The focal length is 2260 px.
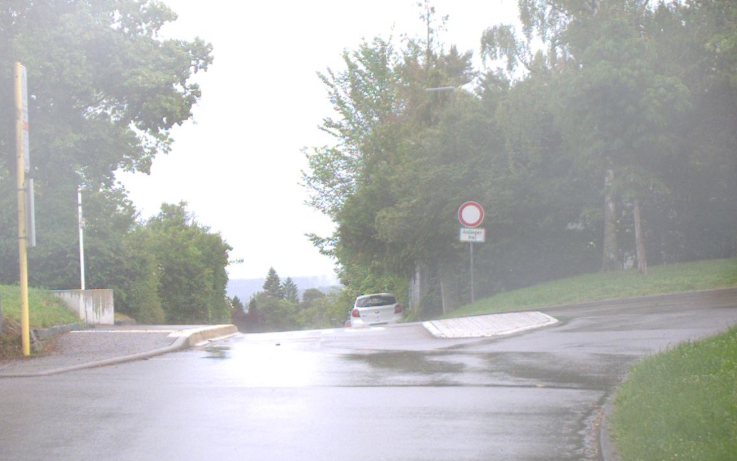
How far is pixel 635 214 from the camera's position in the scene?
174 feet

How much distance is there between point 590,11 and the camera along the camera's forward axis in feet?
172

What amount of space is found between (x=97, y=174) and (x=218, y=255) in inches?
779

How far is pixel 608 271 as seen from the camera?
156ft

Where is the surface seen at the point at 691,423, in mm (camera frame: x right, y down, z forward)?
(2036, 1205, 14336)

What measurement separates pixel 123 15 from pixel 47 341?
1838cm

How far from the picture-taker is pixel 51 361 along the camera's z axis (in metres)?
23.7

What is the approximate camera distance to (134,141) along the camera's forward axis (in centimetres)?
4489

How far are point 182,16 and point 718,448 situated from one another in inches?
1380

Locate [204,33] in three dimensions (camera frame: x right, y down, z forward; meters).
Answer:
(-3.40, -4.04, 46.71)

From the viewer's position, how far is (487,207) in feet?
173

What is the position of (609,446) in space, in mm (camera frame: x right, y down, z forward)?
(1645, 1464, 15538)

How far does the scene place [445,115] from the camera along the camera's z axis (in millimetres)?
62691

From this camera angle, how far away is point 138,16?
46530 millimetres

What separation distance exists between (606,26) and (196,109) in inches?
441

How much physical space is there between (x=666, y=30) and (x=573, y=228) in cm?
850

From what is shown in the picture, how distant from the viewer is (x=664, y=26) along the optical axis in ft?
173
